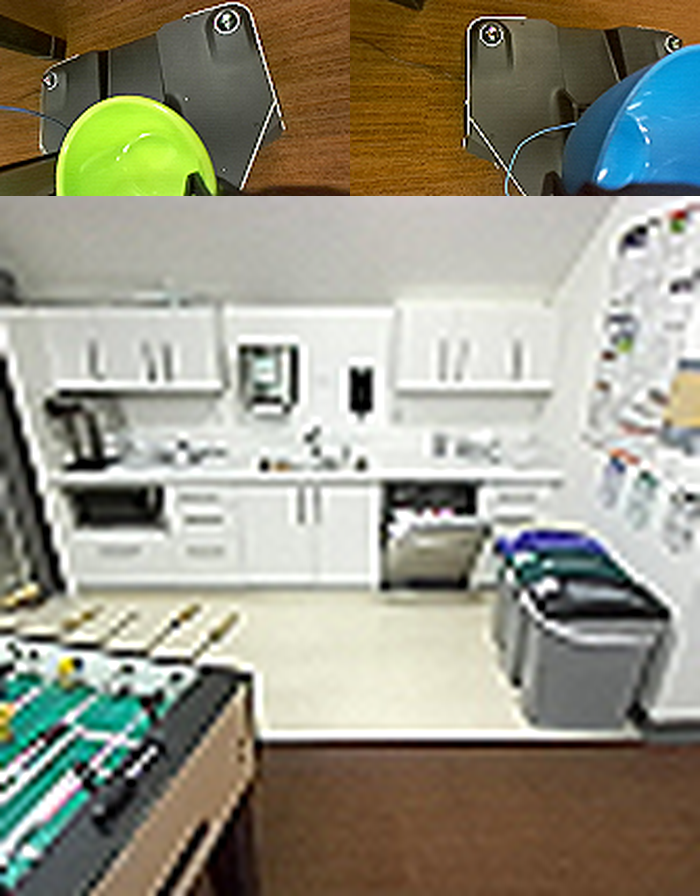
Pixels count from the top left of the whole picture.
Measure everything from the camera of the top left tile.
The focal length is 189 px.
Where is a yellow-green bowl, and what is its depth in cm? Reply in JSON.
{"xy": [130, 151], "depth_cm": 16.7}
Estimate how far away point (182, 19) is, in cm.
46.4
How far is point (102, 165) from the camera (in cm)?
15.5
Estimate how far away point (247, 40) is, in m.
0.41
